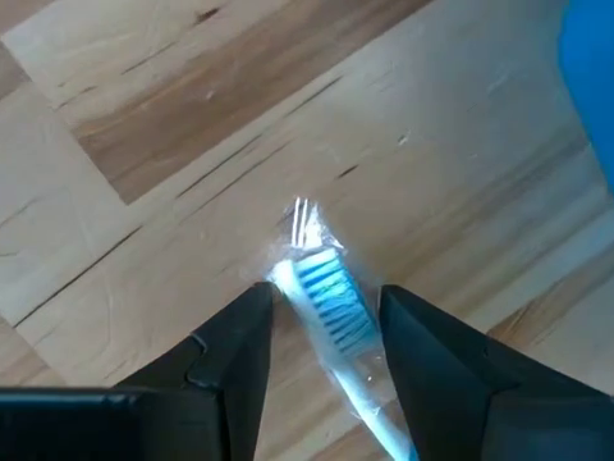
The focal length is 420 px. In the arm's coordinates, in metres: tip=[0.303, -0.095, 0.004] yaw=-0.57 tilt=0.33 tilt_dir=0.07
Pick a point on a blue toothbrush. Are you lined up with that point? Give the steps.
Blue toothbrush: at (330, 307)
Going straight down, the gripper lands at: (323, 307)
Error right in the image ~ 0.001 m
Error up in the image ~ 0.001 m
Image right, in the arm's axes = (cos(yaw), sin(yaw)) = (cos(-0.57), sin(-0.57)) = (0.842, -0.540)
Image up, in the arm's axes = (-sin(yaw), cos(yaw)) = (0.540, 0.842)
Move = error right * image right + error up * image up = 0.001 * (0.842, -0.540) + 0.001 * (0.540, 0.842) = (0.001, 0.000) m
New position = tip + move = (0.303, -0.095) + (0.001, 0.000) = (0.304, -0.095) m
Length of the move = sqrt(0.001**2 + 0.000**2) = 0.001 m
Lined up (within 0.02 m)? 0.001 < 0.02, so yes
